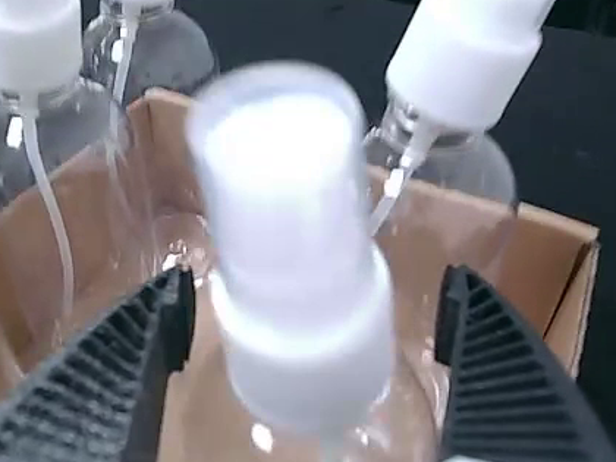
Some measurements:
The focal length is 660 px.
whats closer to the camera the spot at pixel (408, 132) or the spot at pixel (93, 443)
The spot at pixel (93, 443)

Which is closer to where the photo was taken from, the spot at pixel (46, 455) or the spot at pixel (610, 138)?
The spot at pixel (46, 455)

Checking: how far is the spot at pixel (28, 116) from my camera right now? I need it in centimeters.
13.4 centimetres

